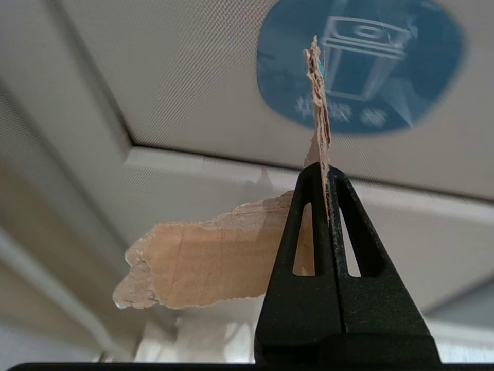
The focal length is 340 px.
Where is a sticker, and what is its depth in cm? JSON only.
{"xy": [389, 40], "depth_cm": 14.5}
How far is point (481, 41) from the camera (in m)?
0.143
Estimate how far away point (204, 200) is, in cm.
26.5
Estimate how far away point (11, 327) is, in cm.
34.3
